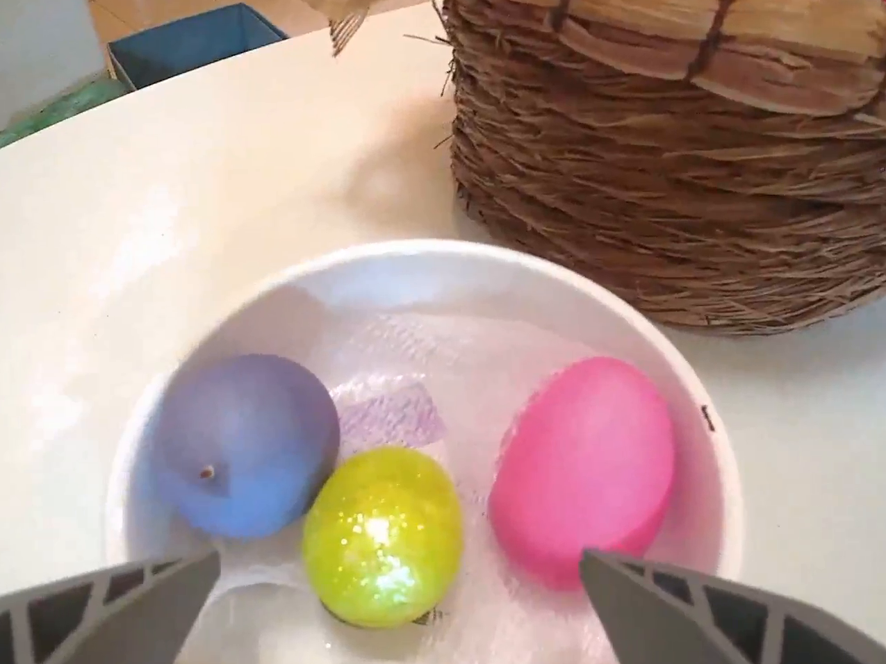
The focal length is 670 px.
Operator: How wide do my fingers need to spread to hold the pink egg at (584, 467)? A rough figure will do.
Robot: approximately 4 cm
Operator: How wide do my fingers need to spread to hold the glittery yellow-green egg at (379, 535)? A rough figure will do.
Robot: approximately 3 cm
Operator: Give the 3D distance separating the pink egg at (584, 467) and the purple egg at (247, 444). A rough figure will do.
Robot: approximately 7 cm
